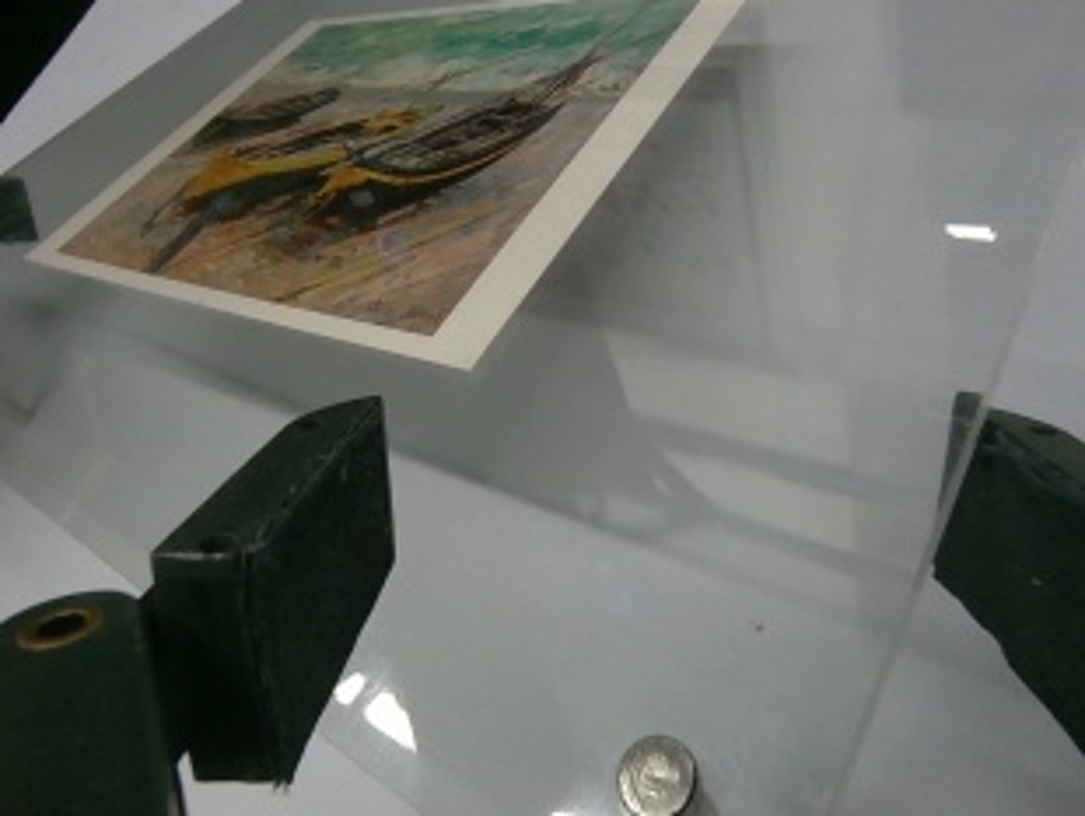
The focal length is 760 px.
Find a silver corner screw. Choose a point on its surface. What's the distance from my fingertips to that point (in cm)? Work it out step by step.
Where the fingertips would meet: at (660, 439), depth ≈ 11.2 cm
Silver corner screw: at (656, 775), depth ≈ 12.6 cm
Forward = object depth − fingertip depth = 12.6 − 11.2 = 1.4 cm
Right of the fingertips ≈ 0.0 cm
Down from the fingertips ≈ 5.7 cm
Straight-line distance = √(forward² + right² + down²) = √(1.4² + 0.0² + 5.7²) = 5.9 cm
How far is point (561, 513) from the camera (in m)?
0.165
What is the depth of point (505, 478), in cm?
17.6
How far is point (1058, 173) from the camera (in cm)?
14.8
